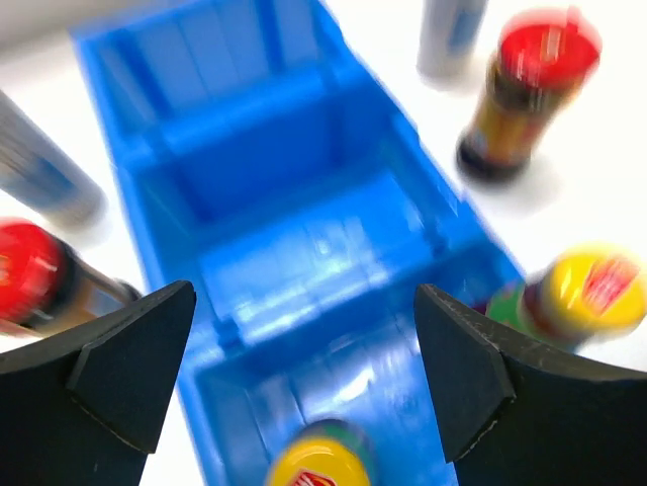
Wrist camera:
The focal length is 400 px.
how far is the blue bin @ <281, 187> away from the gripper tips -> about 0.238 metres
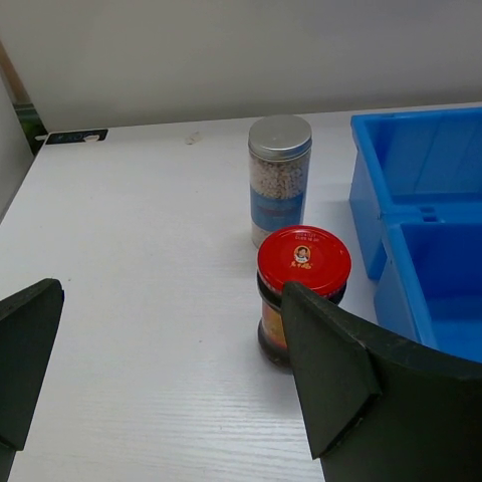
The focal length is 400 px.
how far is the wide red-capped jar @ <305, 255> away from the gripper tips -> about 0.165 metres
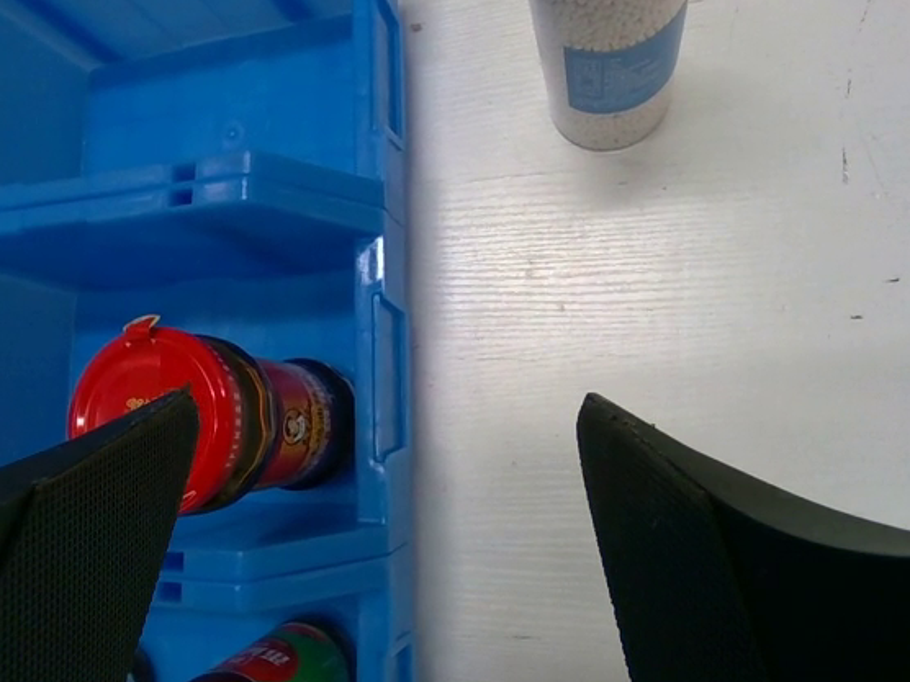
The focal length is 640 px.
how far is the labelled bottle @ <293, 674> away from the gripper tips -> about 0.177 metres
